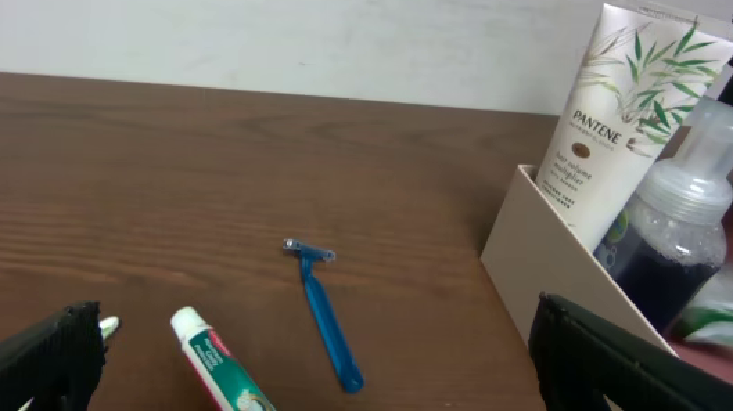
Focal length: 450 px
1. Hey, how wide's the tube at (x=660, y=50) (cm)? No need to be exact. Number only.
6
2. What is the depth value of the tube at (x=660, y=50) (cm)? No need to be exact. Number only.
23
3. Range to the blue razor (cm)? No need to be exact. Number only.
35
